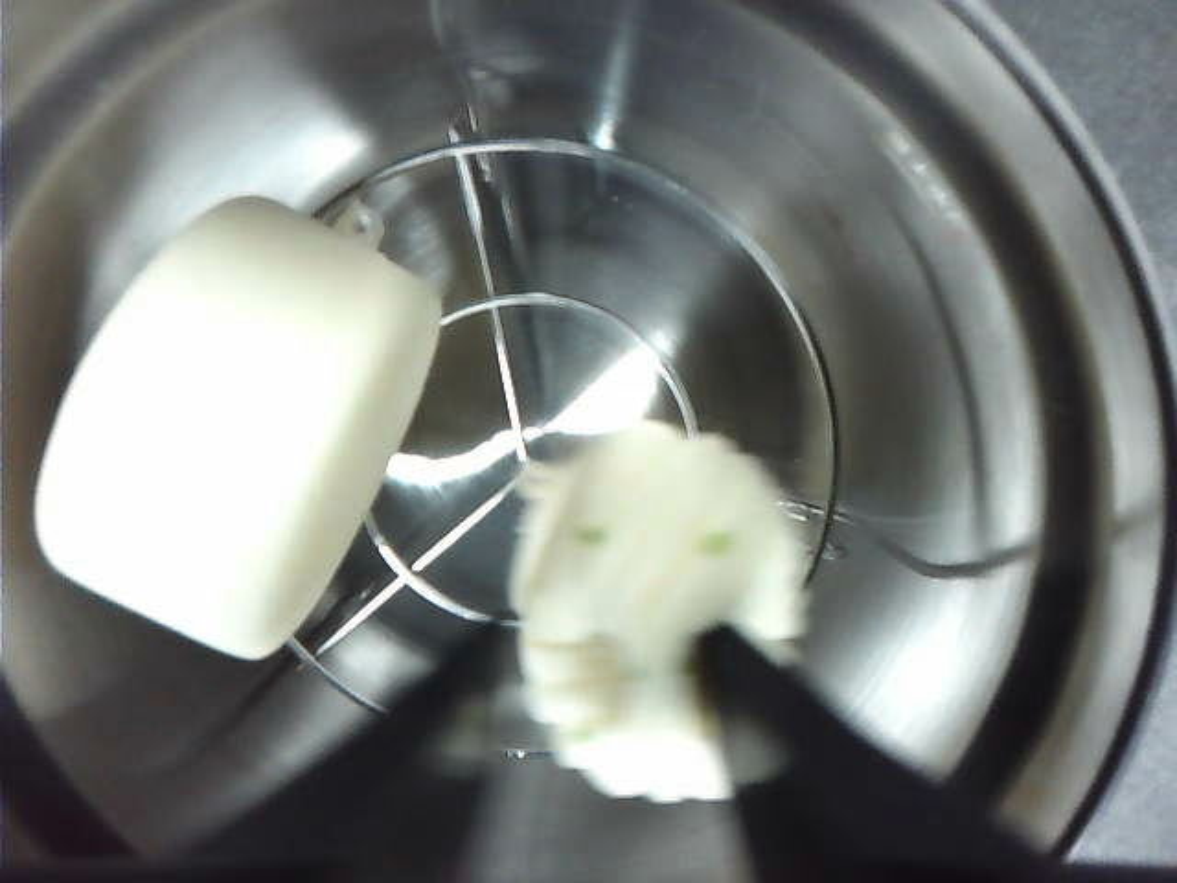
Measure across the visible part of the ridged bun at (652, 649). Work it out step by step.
True span: about 5.1 cm
Opposite edges: (639, 796), (672, 426)
Apparent span = sqrt((672 - 639)^2 + (796 - 426)^2) = 371 px
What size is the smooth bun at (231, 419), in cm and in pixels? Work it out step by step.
True span: about 5.7 cm
Opposite edges: (140, 613), (324, 224)
Apparent span = sqrt((324 - 140)^2 + (613 - 224)^2) = 430 px
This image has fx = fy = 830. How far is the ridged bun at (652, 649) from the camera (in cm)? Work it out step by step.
Depth = focal length * true span / apparent span = 830 * 5.1 / 371 = 11.4 cm
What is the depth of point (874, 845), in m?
0.068
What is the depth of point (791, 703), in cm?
9.1
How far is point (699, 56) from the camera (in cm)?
13.3
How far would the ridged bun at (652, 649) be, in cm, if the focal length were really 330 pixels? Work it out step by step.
Depth = focal length * true span / apparent span = 330 * 5.1 / 371 = 4.5 cm
